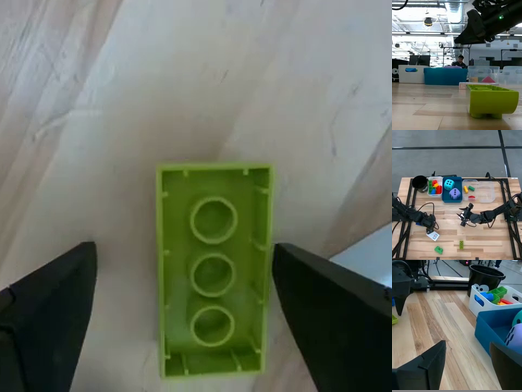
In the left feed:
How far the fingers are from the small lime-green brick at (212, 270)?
about 0.013 metres

